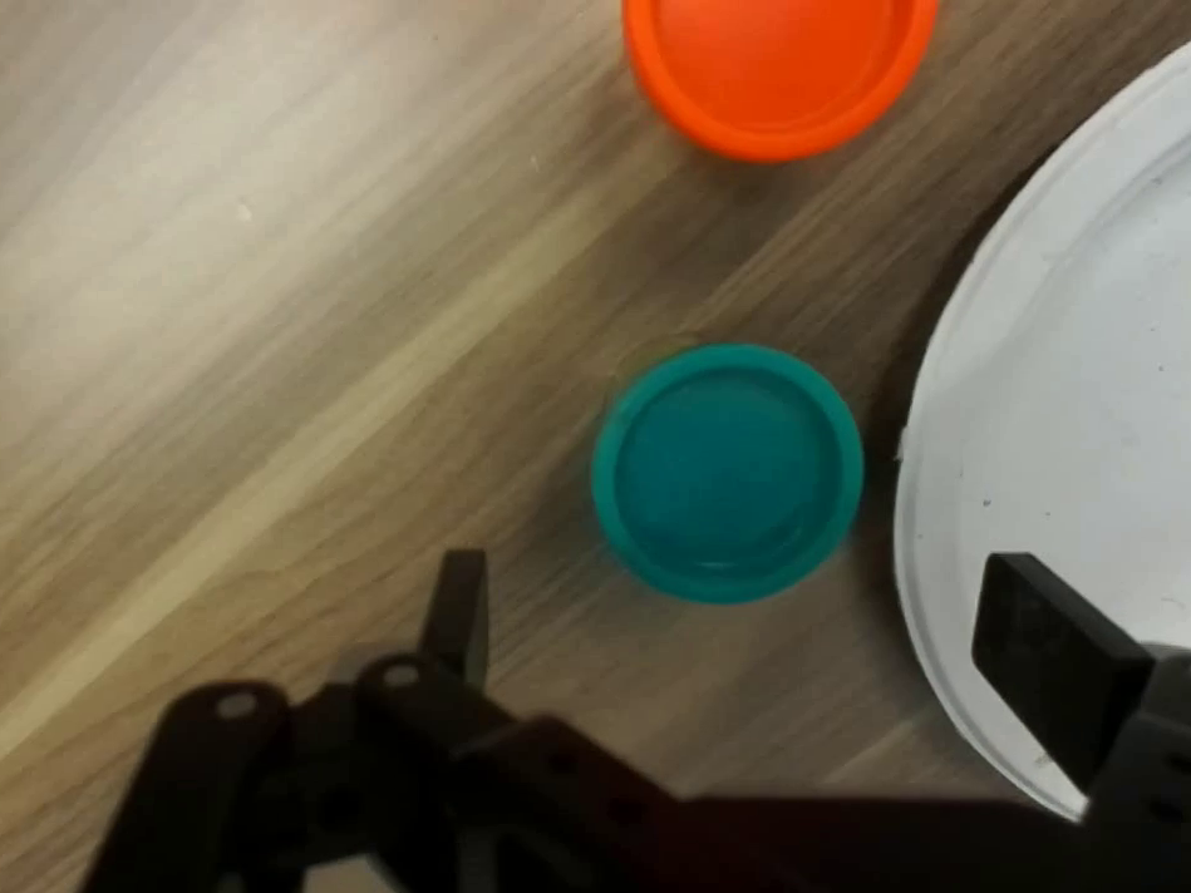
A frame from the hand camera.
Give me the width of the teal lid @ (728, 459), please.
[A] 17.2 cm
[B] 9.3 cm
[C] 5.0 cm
C
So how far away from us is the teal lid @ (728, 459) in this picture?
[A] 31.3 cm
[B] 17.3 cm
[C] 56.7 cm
B
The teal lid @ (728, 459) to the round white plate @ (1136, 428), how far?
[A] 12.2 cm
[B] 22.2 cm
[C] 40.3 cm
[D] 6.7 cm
A
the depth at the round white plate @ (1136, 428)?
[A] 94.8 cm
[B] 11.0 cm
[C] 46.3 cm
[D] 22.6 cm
D
